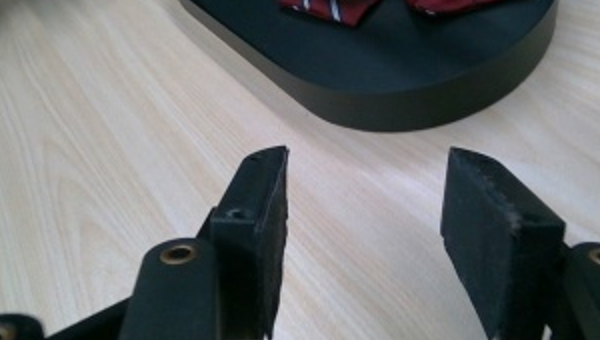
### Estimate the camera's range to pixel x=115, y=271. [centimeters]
21 cm.

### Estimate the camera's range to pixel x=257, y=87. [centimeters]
25 cm.

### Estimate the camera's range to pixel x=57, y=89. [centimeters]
32 cm.

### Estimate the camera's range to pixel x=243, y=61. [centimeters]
27 cm.

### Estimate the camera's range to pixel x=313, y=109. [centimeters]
22 cm.

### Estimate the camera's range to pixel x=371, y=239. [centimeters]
18 cm.

